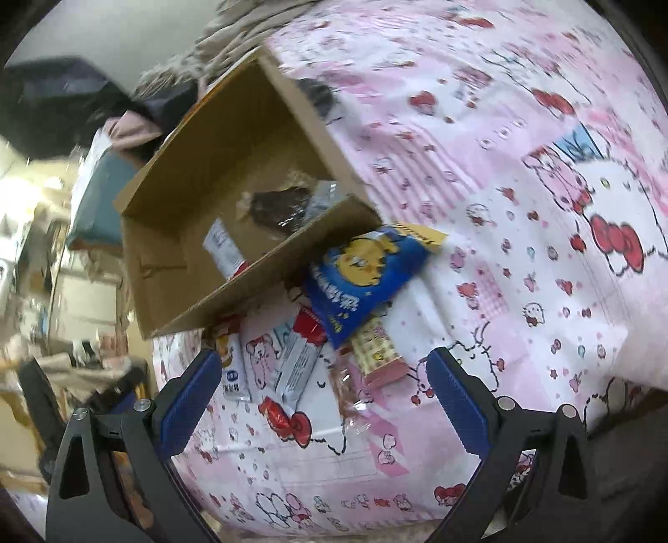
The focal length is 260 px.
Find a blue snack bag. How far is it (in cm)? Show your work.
Location: (358, 276)
Edge pixels: (346, 245), (393, 295)
Apparent span = sqrt((393 - 346)^2 + (295 - 245)^2) = 69 px
Real span: about 5.0 cm
Distance from the camera = focal length * real span / apparent span = 260 * 5.0 / 69 = 18.8 cm
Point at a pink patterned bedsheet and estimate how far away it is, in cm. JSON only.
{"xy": [511, 127], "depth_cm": 14.8}
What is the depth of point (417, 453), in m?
0.150
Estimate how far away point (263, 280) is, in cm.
22.5
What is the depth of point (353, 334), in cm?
19.8
